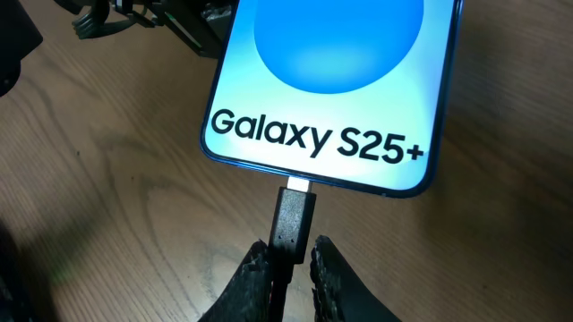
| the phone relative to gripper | right 0.5in; up 2.0in; forward 0.2in |
